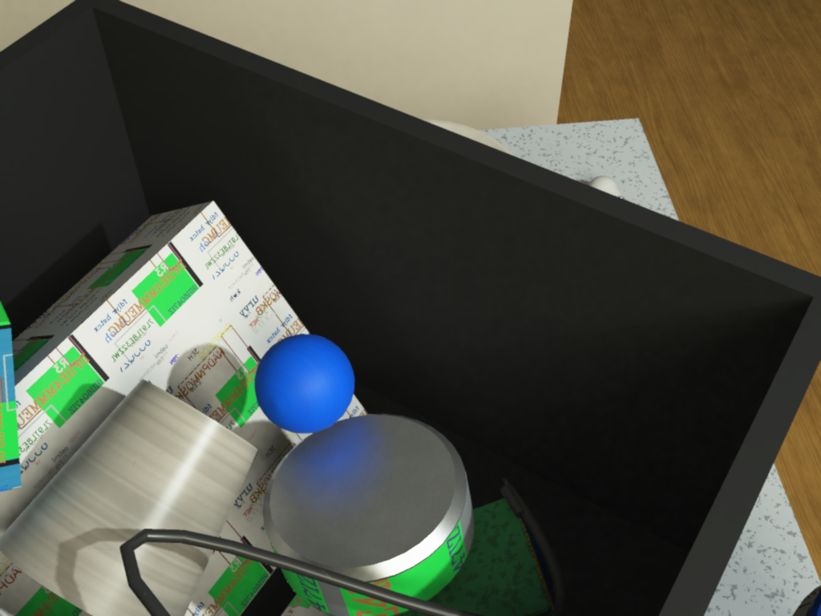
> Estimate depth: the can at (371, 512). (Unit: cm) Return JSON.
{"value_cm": 41.0}
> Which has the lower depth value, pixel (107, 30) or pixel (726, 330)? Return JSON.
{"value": "pixel (726, 330)"}
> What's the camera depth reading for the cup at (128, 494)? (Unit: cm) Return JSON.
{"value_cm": 39.0}
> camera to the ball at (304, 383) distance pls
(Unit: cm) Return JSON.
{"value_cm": 42.2}
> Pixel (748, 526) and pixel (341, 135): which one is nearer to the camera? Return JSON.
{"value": "pixel (341, 135)"}
